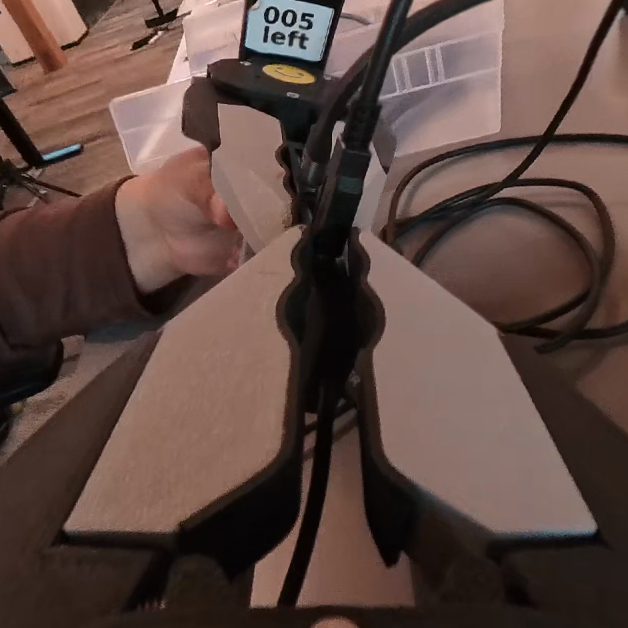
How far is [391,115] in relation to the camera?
1.251 feet

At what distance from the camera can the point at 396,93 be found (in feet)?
1.21

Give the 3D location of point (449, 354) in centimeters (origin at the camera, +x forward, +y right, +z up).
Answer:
(9.1, 2.3, -0.6)

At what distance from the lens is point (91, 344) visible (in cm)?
36.0

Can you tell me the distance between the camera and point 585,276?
0.27 metres

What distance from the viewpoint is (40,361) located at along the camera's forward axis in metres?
0.47

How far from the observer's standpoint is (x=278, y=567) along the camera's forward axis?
0.700 feet

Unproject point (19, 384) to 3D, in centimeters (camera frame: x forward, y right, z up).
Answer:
(45.7, -24.1, -5.3)

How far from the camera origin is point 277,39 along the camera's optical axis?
25.7 cm

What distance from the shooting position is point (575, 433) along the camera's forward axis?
3.03 inches

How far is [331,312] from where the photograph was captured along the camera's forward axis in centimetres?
13.8

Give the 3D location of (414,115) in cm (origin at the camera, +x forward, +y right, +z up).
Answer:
(38.0, 7.5, 14.8)
